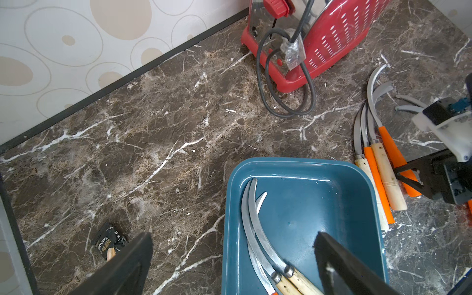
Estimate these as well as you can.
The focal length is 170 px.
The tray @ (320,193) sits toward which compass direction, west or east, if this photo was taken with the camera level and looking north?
east
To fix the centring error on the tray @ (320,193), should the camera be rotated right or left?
right
